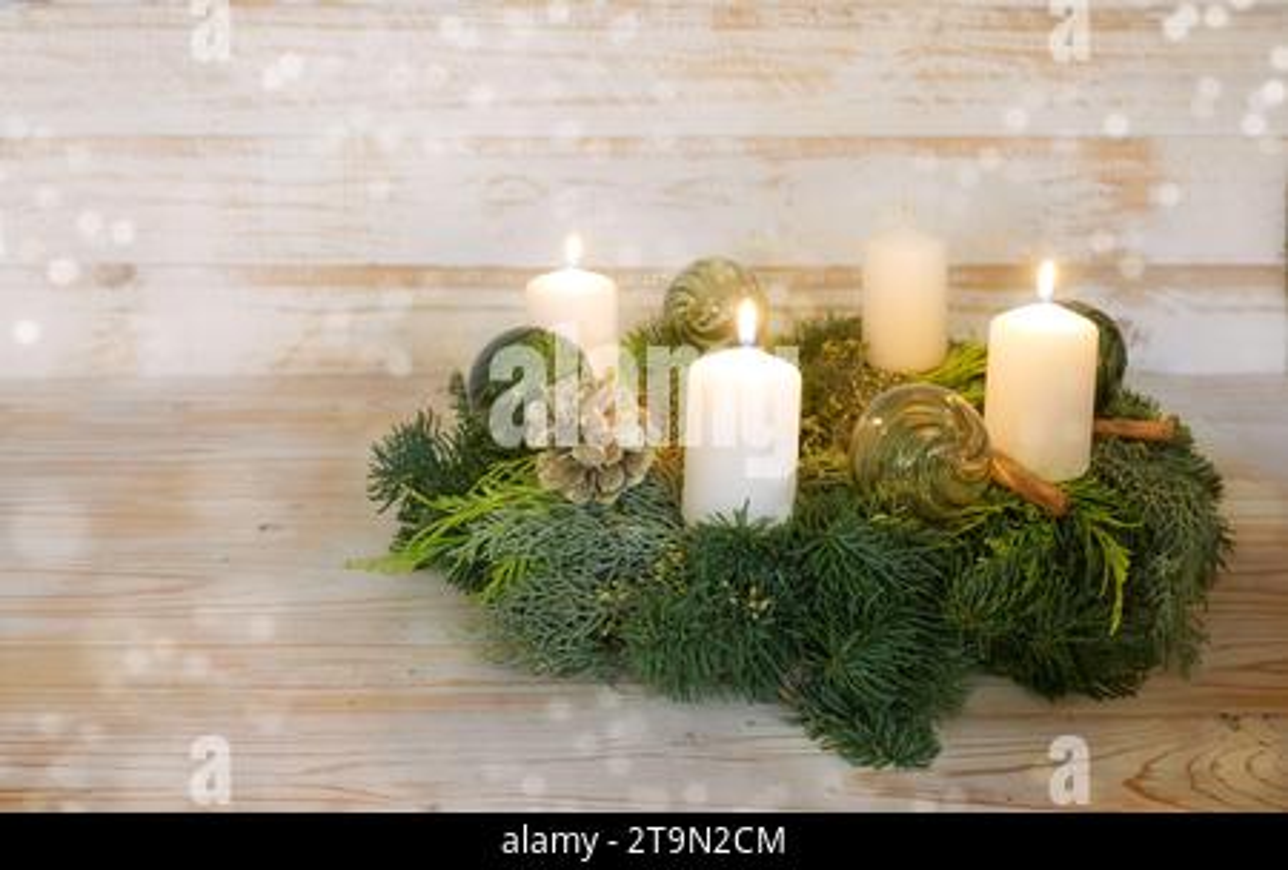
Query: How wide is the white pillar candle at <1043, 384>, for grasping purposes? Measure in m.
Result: 0.05
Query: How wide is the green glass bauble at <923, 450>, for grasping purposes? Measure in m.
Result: 0.07
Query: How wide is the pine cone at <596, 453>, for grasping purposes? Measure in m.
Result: 0.06
